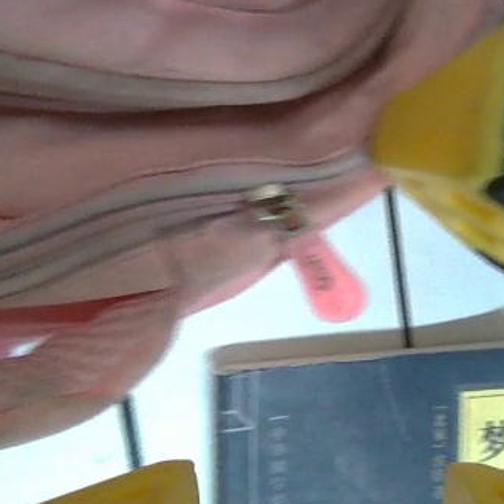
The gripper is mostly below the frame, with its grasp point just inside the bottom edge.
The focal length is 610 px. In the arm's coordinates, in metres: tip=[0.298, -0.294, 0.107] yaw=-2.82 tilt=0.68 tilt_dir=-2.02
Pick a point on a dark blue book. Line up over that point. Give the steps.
Dark blue book: pixel (390, 483)
Going straight down, the gripper lands at: (153, 387)
Gap right in the image ≈ 0.078 m
Gap up in the image ≈ -0.038 m
Image right, in the arm's axes = (cos(yaw), sin(yaw)) = (cos(-2.82), sin(-2.82)) = (-0.949, -0.316)
Image up, in the arm's axes = (-sin(yaw), cos(yaw)) = (0.316, -0.949)
Move = gap right × image right + gap up × image up = 0.078 × (-0.949, -0.316) + (-0.038) × (0.316, -0.949) = (-0.086, 0.011) m
Goal = tip + move = (0.298, -0.294) + (-0.086, 0.011) = (0.212, -0.283) m
Length of the move = √((-0.086)² + 0.011²) = 0.087 m
Already lined up (within 0.02 m)? 0.087 ≥ 0.02, so no
